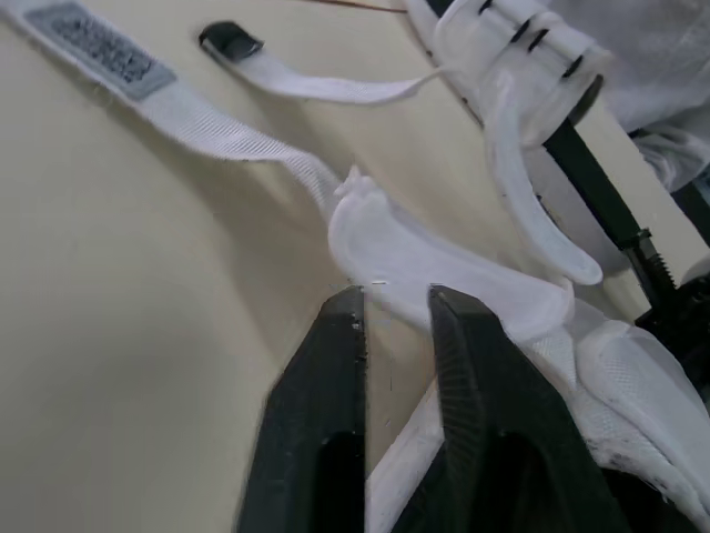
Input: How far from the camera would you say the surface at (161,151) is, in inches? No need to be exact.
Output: Approx. 5 in
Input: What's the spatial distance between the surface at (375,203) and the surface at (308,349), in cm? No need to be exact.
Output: Approx. 6 cm
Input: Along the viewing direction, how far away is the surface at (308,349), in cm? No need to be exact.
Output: Approx. 7 cm
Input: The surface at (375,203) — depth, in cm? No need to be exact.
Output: Approx. 12 cm
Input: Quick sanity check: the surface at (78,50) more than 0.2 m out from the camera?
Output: No
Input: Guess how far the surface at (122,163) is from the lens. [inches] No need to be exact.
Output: Approx. 5 in
